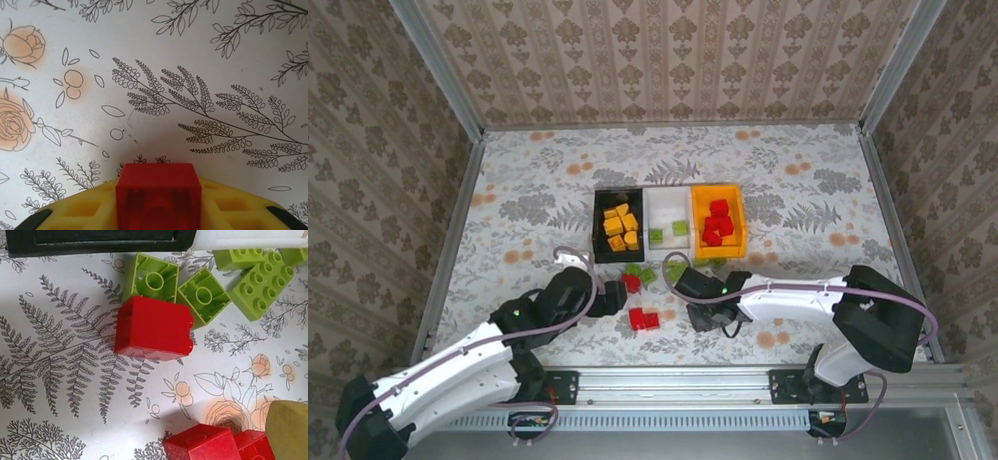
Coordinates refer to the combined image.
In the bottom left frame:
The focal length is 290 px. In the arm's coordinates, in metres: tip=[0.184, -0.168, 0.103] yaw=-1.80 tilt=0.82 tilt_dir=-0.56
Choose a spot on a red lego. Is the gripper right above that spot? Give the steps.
Red lego: pixel (154, 328)
Going straight down, the gripper lands at: (71, 410)
Error right in the image ≈ 0.043 m
Error up in the image ≈ 0.046 m
Image right, in the arm's axes = (cos(yaw), sin(yaw)) = (cos(-1.80), sin(-1.80)) = (-0.227, -0.974)
Image up, in the arm's axes = (-sin(yaw), cos(yaw)) = (0.974, -0.227)
Move = error right · image right + error up · image up = 0.043 · (-0.227, -0.974) + 0.046 · (0.974, -0.227) = (0.035, -0.052) m
New position = tip + move = (0.184, -0.168) + (0.035, -0.052) = (0.219, -0.220) m
Distance to move = √(0.035² + (-0.052)²) = 0.063 m
Lined up (within 0.02 m)? 0.063 ≥ 0.02, so no
